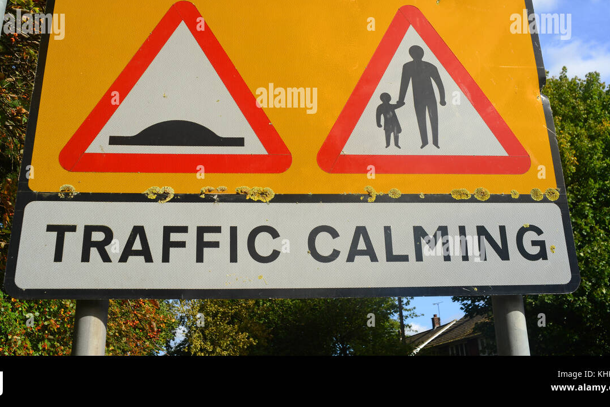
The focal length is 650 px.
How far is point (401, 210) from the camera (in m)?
1.525
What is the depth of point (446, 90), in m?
1.622
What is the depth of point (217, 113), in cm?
158.7
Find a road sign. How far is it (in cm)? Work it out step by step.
Pixel: (289, 114)
Edges: (32, 114), (551, 118)
Size in the image = √((551 − 32)² + (118 − 114)²) = 519 px
Physical size ≈ 126.8 cm
Depth = focal length × physical size ÷ size in the image = 650 × 126.8 ÷ 519 = 158.8 cm
